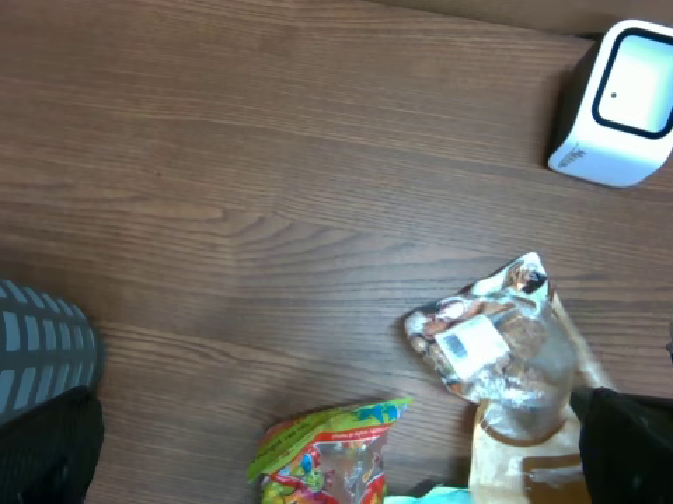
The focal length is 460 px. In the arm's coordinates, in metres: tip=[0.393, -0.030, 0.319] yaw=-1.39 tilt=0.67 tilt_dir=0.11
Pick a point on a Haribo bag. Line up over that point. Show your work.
Haribo bag: at (327, 455)
Going straight down, the gripper lands at: (313, 364)
Gap right in the picture ≈ 0.011 m
Gap up in the picture ≈ -0.069 m
Picture right, in the arm's axes = (cos(yaw), sin(yaw)) = (cos(-1.39), sin(-1.39)) = (0.180, -0.984)
Picture up, in the arm's axes = (-sin(yaw), cos(yaw)) = (0.984, 0.180)
Move = gap right × picture right + gap up × picture up = 0.011 × (0.180, -0.984) + (-0.069) × (0.984, 0.180) = (-0.066, -0.023) m
Goal = tip + move = (0.393, -0.030) + (-0.066, -0.023) = (0.327, -0.053) m
Length of the move = √((-0.066)² + (-0.023)²) = 0.070 m
Lined up to begin with (within 0.02 m)? 0.070 ≥ 0.02, so no
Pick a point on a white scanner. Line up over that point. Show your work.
White scanner: at (626, 102)
Going straight down, the gripper lands at: (313, 364)
Gap right in the picture ≈ 0.269 m
Gap up in the picture ≈ 0.226 m
Picture right, in the arm's axes = (cos(yaw), sin(yaw)) = (cos(-1.39), sin(-1.39)) = (0.180, -0.984)
Picture up, in the arm's axes = (-sin(yaw), cos(yaw)) = (0.984, 0.180)
Move = gap right × picture right + gap up × picture up = 0.269 × (0.180, -0.984) + 0.226 × (0.984, 0.180) = (0.271, -0.224) m
Goal = tip + move = (0.393, -0.030) + (0.271, -0.224) = (0.664, -0.254) m
Length of the move = √(0.271² + (-0.224)²) = 0.352 m
Lined up to begin with (within 0.02 m)? 0.352 ≥ 0.02, so no
